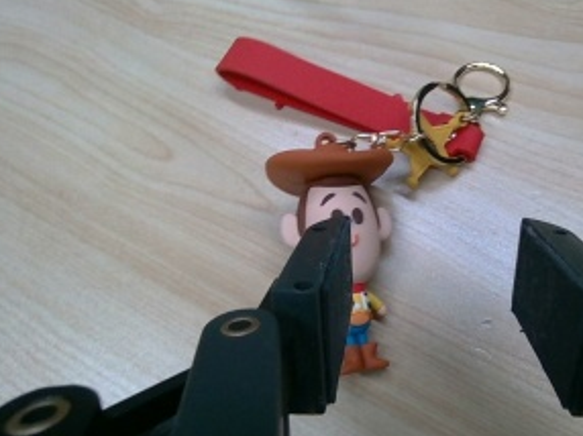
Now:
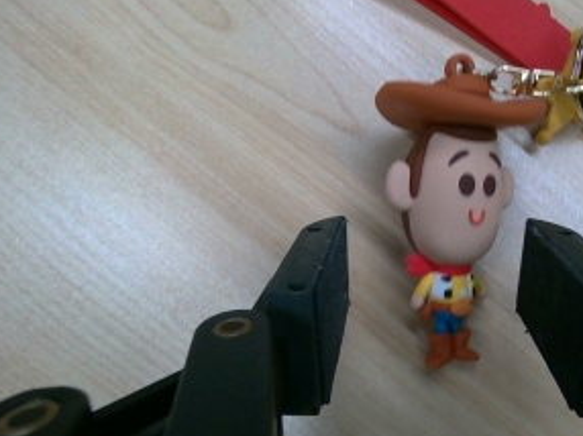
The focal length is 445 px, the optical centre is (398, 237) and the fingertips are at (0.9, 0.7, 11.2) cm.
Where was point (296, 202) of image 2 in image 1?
[227, 269]
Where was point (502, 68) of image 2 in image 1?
[357, 136]
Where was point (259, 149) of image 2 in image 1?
[197, 236]
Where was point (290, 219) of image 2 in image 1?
[223, 283]
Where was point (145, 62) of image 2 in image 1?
[110, 191]
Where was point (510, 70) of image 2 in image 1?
[364, 136]
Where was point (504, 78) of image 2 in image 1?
[361, 143]
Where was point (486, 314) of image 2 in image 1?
[387, 327]
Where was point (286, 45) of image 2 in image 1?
[212, 160]
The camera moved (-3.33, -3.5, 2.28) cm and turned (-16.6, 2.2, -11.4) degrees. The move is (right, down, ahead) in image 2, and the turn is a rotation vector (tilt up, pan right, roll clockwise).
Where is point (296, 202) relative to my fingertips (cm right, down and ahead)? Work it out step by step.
Match in image 1: (227, 269)
Lens distortion: small
Without the rotation = (227, 269) rotated by (16.6, -2.2, 11.4) degrees = (211, 100)
Disparity in y = 100 - 202 = -102 px
Pixels from centre = 100 - 237 = -137 px
Depth = (focal length * move down - pixels from centre * move ahead) / disparity = (445 * (-3.5) - (-137) * 2.28) / (-102) = (-1557.5 - (-312.36)) / (-102) = -1245.14 / (-102) = 12.2 cm
Right of the camera = (x - centre x) * depth / focal length = (296 - 398) * 12.2 / 445 = -2.8 cm
Down from the camera = (y - centre y) * depth / focal length = (202 - 237) * 12.2 / 445 = -1.0 cm
Offset = (right, down, depth) - fingertips = (-2.8, -1.0, 12.2) - (0.9, 0.7, 11.2) = (-3.7, -1.7, 1.0) cm
Between the fingers? no
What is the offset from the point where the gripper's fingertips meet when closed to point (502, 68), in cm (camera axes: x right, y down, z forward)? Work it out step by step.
Match in image 1: (357, 136)
Lens distortion: small
Without the rotation = (357, 136) rotated by (16.6, -2.2, 11.4) degrees = (371, -23)
Disparity in x = 371 - 502 = -131 px
Pixels from centre = 371 - 398 = -27 px
Depth = (focal length * move right - pixels from centre * move ahead) / disparity = (445 * (-3.33) - (-27) * 2.28) / (-131) = (-1481.85 - (-61.56)) / (-131) = -1420.29 / (-131) = 10.8 cm
Right of the camera = (x - centre x) * depth / focal length = (502 - 398) * 10.8 / 445 = 2.5 cm
Down from the camera = (y - centre y) * depth / focal length = (68 - 237) * 10.8 / 445 = -4.1 cm
Offset = (right, down, depth) - fingertips = (2.5, -4.1, 10.8) - (0.9, 0.7, 11.2) = (1.6, -4.8, -0.4) cm
Between the fingers? no
